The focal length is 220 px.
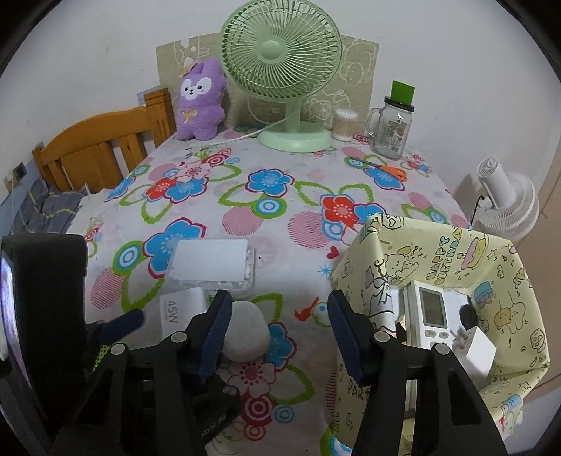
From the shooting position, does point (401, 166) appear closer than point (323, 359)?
No

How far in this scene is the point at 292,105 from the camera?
0.40 meters

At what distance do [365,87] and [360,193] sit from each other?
1.175 ft

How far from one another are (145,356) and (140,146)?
2.439ft

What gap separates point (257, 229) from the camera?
0.884ft

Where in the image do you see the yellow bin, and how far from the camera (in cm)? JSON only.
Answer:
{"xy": [449, 252], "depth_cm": 15.0}

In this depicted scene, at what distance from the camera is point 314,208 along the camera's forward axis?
0.30m

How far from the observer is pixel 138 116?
0.47m

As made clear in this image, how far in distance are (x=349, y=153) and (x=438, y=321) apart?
39.2 centimetres

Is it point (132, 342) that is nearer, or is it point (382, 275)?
point (382, 275)

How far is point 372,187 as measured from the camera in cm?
34.6

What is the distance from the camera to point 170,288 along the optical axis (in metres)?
0.21

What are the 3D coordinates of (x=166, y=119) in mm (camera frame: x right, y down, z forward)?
(-325, -350, 490)

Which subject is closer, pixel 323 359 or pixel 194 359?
pixel 194 359

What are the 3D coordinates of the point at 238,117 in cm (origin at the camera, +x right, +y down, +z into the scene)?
(-11.5, -34.7, 53.1)

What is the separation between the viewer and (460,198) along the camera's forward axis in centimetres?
63.2

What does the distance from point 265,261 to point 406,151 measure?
520 millimetres

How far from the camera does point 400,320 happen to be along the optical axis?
16.9cm
